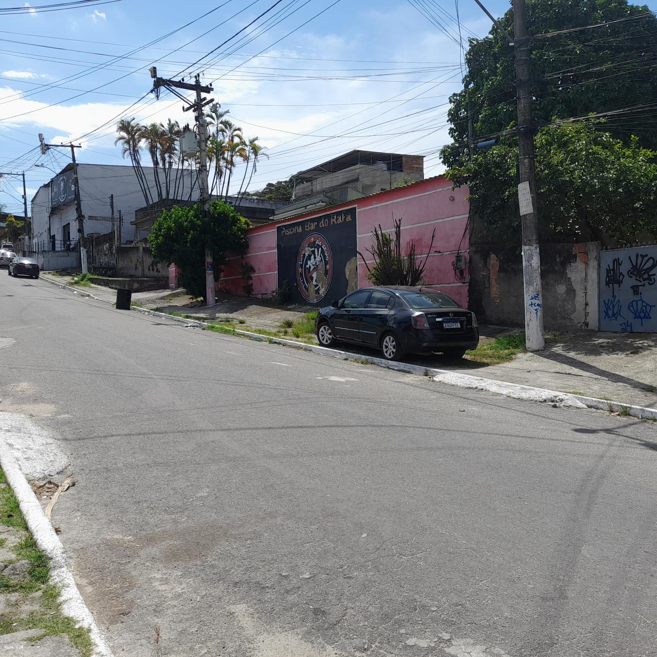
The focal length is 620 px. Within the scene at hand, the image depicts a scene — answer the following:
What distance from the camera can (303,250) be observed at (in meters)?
23.8

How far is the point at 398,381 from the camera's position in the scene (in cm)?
1066

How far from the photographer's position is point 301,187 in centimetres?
4662

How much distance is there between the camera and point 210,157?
1831 inches

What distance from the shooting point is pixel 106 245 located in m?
47.8

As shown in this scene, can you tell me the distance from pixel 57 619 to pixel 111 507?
1.56 m

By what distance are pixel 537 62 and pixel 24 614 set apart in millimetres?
23443

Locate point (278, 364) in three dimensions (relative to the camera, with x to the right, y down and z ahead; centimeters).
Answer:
(-95, 68, 1166)

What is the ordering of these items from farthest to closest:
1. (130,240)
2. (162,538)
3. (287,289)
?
(130,240), (287,289), (162,538)

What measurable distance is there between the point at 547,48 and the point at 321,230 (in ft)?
33.3

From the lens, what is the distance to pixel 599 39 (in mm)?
21406

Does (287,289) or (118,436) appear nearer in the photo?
(118,436)

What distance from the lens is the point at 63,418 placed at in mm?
7199

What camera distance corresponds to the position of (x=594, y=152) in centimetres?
1349

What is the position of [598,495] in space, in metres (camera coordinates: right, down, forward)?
(2.17, 1.35, 4.99)

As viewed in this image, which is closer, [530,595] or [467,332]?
[530,595]

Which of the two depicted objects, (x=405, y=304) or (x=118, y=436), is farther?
(x=405, y=304)

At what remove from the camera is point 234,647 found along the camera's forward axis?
2.98 m

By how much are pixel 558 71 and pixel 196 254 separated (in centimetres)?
1521

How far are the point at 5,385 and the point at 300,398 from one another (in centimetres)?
419

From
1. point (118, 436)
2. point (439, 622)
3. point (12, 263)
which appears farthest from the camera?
point (12, 263)

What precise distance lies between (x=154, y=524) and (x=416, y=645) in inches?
85.8

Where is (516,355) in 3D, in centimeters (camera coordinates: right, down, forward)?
(392, 55, 1295)
